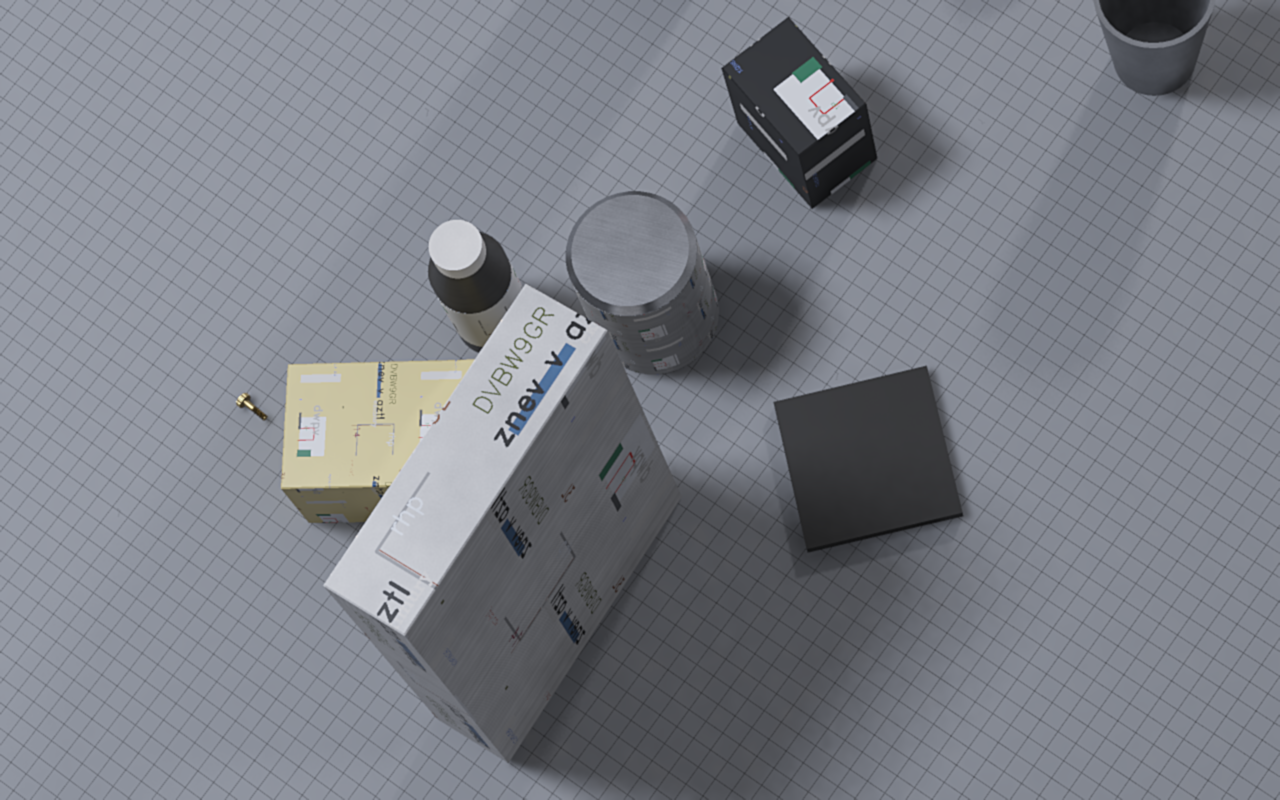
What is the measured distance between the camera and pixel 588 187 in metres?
2.065

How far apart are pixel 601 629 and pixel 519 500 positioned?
0.829 feet

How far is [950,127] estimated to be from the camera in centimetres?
204.4

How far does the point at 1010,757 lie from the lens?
1.921 m

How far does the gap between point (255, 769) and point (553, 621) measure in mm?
211

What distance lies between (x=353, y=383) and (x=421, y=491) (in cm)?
26.9

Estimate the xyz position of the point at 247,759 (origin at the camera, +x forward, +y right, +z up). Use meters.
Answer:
(1.983, -0.224, -0.205)

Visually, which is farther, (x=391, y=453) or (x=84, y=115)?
(x=84, y=115)

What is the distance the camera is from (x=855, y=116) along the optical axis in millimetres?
1971

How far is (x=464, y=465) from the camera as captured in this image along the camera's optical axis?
5.624 feet

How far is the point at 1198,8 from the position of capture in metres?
1.993

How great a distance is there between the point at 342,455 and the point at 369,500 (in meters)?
0.034

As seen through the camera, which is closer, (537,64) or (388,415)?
(388,415)

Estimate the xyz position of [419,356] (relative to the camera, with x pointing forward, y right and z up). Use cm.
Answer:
(204.6, -13.0, 2.6)

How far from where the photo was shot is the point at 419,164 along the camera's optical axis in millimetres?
2085

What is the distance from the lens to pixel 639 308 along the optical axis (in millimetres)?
1919

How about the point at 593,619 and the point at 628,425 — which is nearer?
the point at 628,425
